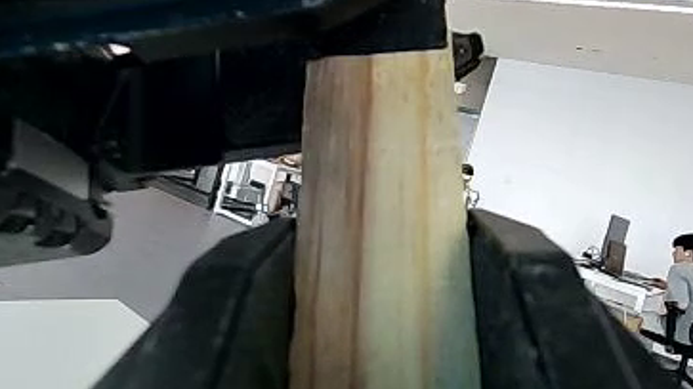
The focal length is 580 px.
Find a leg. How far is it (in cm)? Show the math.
Pixel: (371, 138)
Edges: (296, 307), (472, 307)
Size in pixels = 472 − 296 = 176 px
Physical size ≈ 2.5 cm
Distance from the camera = focal length × physical size ÷ size in pixels = 580 × 2.5 ÷ 176 = 8.2 cm
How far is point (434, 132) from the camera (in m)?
0.087
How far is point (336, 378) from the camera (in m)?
0.081
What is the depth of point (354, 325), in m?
0.082
